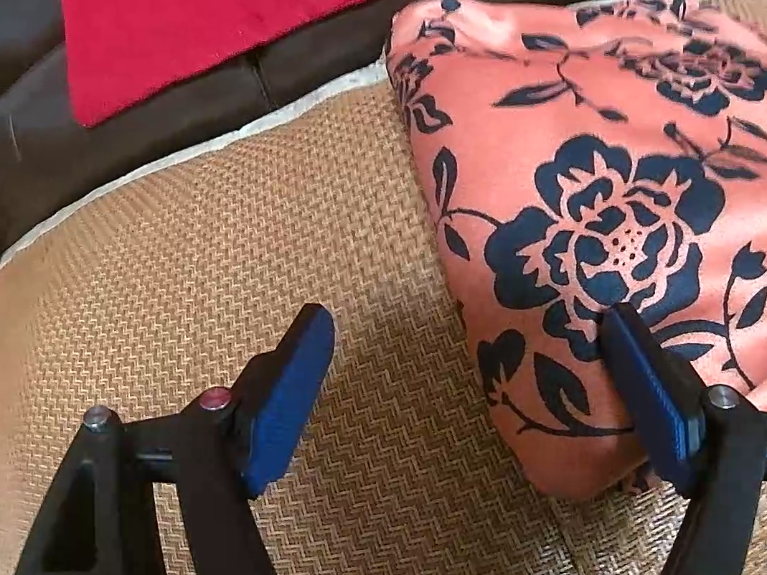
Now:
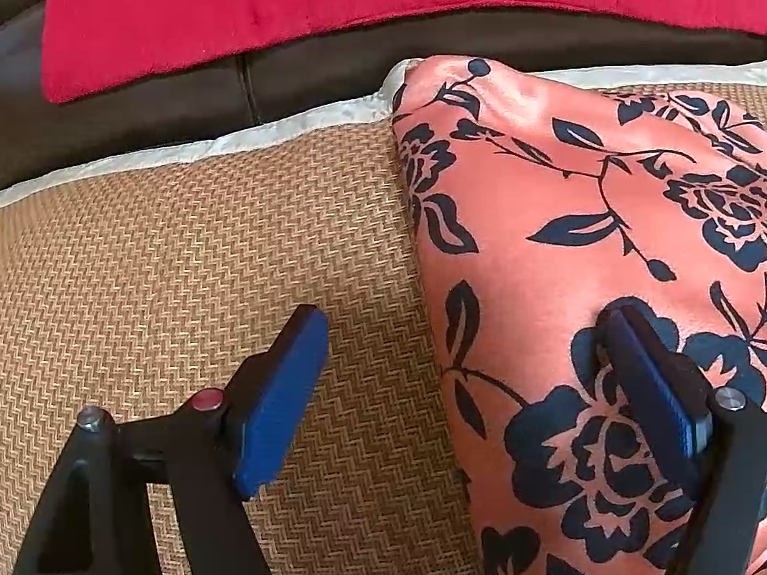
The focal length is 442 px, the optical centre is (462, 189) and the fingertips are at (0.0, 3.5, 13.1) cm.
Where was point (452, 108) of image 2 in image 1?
[431, 39]
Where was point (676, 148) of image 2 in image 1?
[633, 37]
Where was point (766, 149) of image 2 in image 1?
[723, 27]
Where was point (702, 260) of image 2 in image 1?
[656, 108]
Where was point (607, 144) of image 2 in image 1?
[571, 45]
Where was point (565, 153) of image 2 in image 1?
[531, 54]
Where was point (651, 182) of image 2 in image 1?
[609, 62]
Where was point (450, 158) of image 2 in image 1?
[429, 69]
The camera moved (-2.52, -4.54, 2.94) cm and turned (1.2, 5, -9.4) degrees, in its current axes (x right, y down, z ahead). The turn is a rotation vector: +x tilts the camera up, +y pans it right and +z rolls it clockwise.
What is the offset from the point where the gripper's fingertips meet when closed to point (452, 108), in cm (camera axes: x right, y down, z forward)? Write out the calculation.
In image 1: (431, 39)
Lens distortion: too large to triangulate
Estimated depth ≈ 23.4 cm
Right of the camera = (x - centre x) * depth / focal length = (452 - 462) * 23.4 / 442 = -0.5 cm
Down from the camera = (y - centre y) * depth / focal length = (108 - 189) * 23.4 / 442 = -4.3 cm
Offset = (right, down, depth) - fingertips = (-0.5, -4.3, 23.4) - (0.0, 3.5, 13.1) = (-0.5, -7.8, 10.3) cm
If I closed now, would that point be between the fingertips? no
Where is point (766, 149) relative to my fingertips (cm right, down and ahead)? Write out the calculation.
In image 1: (723, 27)
Lens distortion: large, but it has little effect on this depth
Corrected for the turn = (723, 27) rotated by (-1.2, -5, 9.4) degrees = (693, 84)
Shift in x = 693 - 766 = -73 px
Pixels from centre = 693 - 462 = 231 px
Depth = (focal length * move right - pixels from centre * move ahead) / shift = (442 * (-2.52) - 231 * 2.94) / (-73) = (-1113.84 - 679.14) / (-73) = -1792.98 / (-73) = 24.6 cm
Right of the camera ≈ 20.6 cm
Down from the camera ≈ -2.7 cm
Offset = (right, down, depth) - fingertips = (20.6, -2.7, 24.6) - (0.0, 3.5, 13.1) = (20.6, -6.2, 11.5) cm
If I closed now, would that point be between the fingertips? no
